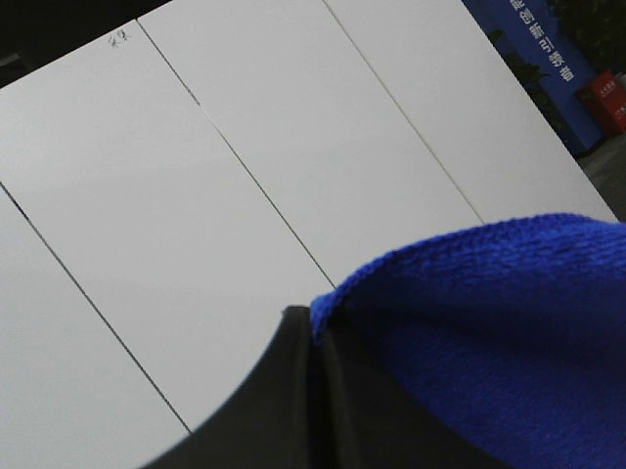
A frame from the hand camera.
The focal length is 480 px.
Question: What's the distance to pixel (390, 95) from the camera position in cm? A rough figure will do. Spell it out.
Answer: one hundred fourteen centimetres

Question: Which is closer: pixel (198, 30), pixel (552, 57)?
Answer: pixel (198, 30)

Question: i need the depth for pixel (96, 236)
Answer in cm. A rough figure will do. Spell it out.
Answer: ninety centimetres

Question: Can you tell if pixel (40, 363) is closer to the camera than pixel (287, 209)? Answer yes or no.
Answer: yes

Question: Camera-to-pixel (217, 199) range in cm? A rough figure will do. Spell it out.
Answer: ninety-eight centimetres

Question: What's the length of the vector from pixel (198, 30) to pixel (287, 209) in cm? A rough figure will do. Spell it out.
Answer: forty-two centimetres

